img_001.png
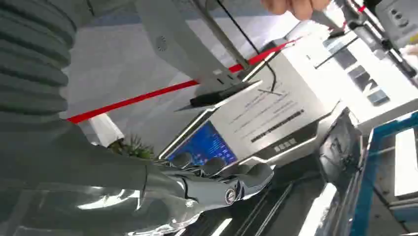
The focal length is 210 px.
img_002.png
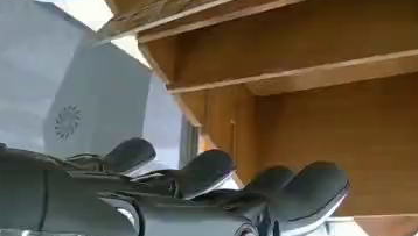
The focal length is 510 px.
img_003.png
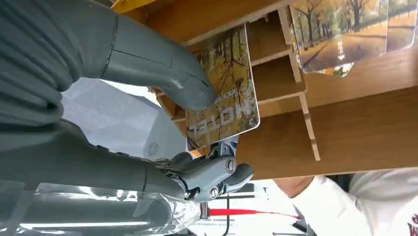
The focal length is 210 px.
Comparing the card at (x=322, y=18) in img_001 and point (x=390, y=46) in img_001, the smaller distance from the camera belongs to point (x=390, y=46) in img_001.
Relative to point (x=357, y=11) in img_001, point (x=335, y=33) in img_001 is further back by 1.30 metres.
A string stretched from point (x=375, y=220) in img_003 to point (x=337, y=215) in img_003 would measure 0.10 metres.
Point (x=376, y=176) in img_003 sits 0.62 metres from the camera.
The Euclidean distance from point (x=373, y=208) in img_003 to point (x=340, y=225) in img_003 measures 0.11 metres.
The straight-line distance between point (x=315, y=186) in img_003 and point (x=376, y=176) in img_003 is 0.22 metres.
